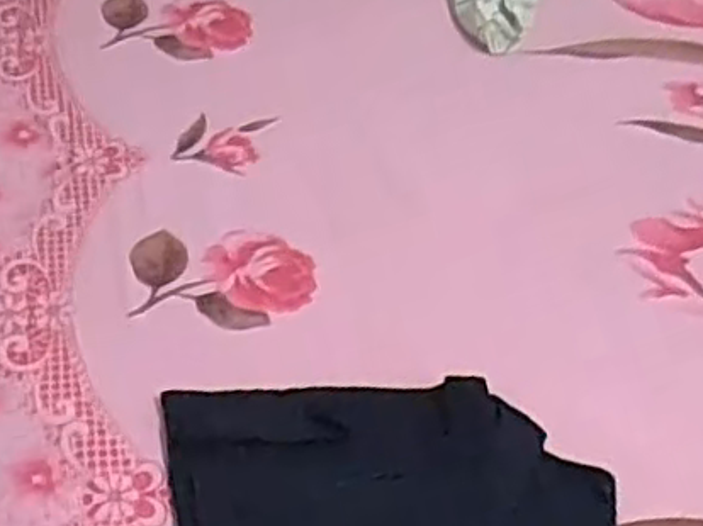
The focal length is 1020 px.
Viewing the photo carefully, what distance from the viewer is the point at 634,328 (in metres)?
0.720

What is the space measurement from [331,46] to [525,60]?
17.1 centimetres

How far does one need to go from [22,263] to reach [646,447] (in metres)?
0.433

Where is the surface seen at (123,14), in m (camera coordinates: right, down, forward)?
(-0.199, -0.216, 0.872)

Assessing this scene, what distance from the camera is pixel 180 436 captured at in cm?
61.9

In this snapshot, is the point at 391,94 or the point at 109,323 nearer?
the point at 109,323

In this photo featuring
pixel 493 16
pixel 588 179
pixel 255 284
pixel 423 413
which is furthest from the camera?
pixel 493 16

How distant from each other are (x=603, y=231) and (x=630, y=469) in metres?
0.198

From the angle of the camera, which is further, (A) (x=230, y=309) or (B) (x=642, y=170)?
(B) (x=642, y=170)

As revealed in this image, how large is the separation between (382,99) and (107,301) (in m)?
0.300

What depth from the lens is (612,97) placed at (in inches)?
34.53

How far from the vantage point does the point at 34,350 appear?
65.7 cm

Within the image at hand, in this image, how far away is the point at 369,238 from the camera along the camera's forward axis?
74.8cm

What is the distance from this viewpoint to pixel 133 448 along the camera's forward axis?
0.613 metres

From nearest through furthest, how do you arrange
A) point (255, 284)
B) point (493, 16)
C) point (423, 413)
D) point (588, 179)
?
1. point (423, 413)
2. point (255, 284)
3. point (588, 179)
4. point (493, 16)

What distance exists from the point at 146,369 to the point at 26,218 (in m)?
0.165

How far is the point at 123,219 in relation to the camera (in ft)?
2.407

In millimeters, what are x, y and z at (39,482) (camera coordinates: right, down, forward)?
(-183, 129, 598)

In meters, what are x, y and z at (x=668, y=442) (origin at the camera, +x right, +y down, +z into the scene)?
(0.203, 0.114, 0.669)

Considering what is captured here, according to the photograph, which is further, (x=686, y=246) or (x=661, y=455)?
(x=686, y=246)

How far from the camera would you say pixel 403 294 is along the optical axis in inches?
27.90

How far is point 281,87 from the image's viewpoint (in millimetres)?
848

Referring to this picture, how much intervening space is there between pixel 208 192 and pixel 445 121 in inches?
8.12
